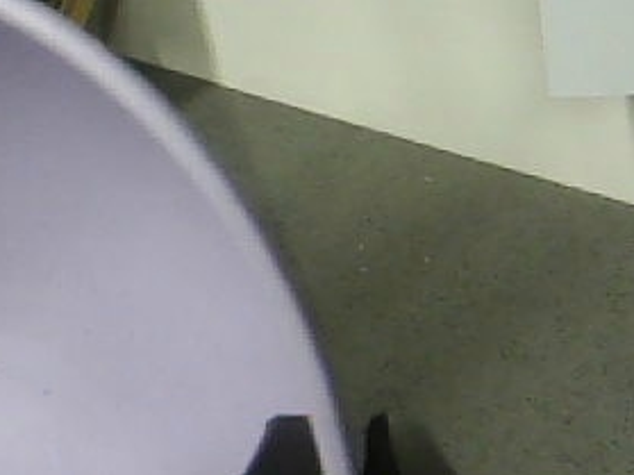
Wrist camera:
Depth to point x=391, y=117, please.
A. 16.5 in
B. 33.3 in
B.
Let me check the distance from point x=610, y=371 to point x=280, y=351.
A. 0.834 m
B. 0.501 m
B.
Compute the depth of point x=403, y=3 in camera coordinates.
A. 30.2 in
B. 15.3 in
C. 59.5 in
A.
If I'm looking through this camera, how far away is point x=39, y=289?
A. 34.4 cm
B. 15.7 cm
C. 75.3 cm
B.
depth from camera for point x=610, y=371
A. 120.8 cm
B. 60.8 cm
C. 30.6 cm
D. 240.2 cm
B.
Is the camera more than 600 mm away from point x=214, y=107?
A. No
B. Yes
B.
